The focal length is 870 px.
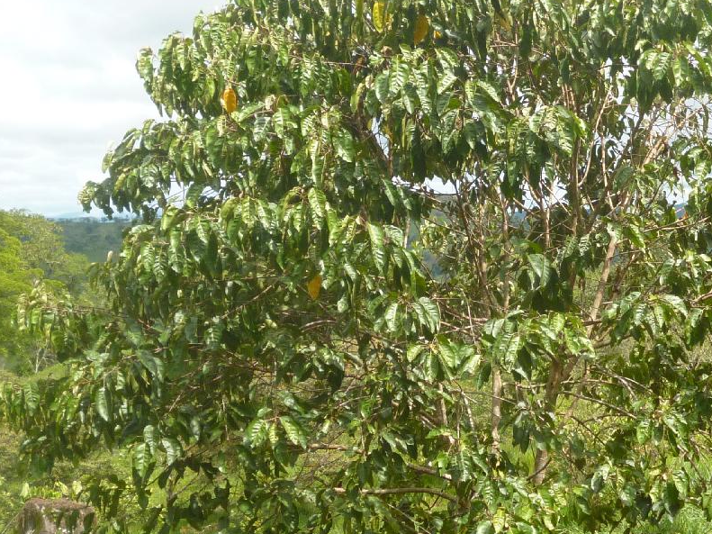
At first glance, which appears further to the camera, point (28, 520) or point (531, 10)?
point (28, 520)

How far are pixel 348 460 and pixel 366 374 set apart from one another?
0.41 metres

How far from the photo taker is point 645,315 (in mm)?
3129

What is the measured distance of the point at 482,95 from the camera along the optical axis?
3.50 m

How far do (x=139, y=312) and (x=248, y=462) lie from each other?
2.76 ft

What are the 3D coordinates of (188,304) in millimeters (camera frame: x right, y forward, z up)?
(-665, 3741, -156)

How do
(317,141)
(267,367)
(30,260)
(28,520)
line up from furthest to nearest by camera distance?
1. (30,260)
2. (28,520)
3. (267,367)
4. (317,141)

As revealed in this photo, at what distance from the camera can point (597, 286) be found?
4598 mm

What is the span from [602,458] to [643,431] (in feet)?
2.80

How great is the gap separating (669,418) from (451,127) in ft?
4.89

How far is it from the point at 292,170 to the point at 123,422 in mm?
1309

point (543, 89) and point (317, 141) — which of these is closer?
point (317, 141)

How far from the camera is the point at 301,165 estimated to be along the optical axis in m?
3.43

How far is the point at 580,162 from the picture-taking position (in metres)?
4.35

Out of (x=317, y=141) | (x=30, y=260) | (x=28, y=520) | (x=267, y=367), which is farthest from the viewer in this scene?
(x=30, y=260)

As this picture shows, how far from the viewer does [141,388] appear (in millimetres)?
3731

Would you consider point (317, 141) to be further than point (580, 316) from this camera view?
No

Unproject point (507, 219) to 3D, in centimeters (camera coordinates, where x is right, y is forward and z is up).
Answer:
(72, 412, 23)

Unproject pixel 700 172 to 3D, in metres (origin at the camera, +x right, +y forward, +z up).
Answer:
(1.49, 3.62, 0.41)

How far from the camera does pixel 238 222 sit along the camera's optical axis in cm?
323

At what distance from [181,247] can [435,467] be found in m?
1.46

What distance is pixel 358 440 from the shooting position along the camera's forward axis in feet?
12.2

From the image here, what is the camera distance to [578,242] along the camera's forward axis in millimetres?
3945
